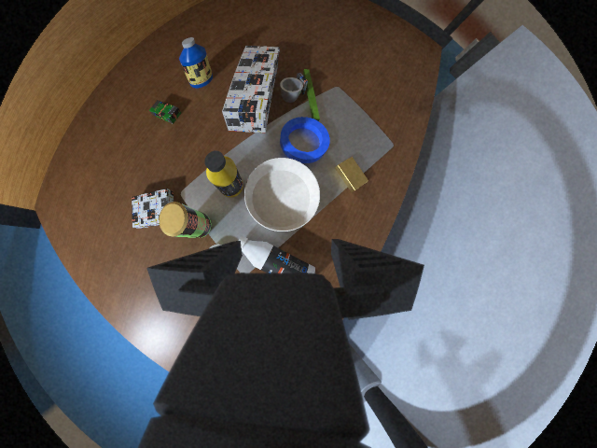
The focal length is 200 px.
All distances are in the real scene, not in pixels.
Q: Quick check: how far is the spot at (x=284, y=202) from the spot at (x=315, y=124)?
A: About 19.5 cm.
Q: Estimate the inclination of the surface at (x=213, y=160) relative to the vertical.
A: About 90°.
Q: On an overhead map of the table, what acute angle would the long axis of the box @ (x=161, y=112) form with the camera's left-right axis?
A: About 28°.
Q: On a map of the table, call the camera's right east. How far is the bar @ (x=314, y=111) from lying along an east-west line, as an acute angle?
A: About 83°.
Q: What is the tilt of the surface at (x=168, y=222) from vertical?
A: About 90°.
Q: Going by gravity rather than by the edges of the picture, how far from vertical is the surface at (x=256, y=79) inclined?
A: About 90°.
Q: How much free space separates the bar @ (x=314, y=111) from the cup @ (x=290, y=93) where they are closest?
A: About 2.4 cm.
